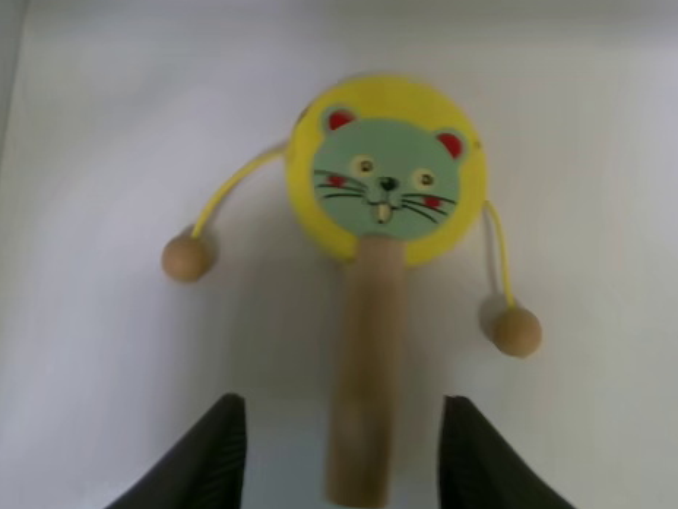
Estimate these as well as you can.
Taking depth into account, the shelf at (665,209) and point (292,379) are 4.4 in apart.
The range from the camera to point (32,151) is 5.1 in.
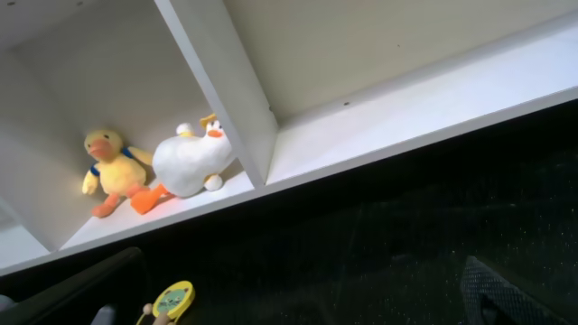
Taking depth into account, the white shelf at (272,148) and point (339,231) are 5.4 in apart.
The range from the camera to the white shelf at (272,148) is 15.6 in.
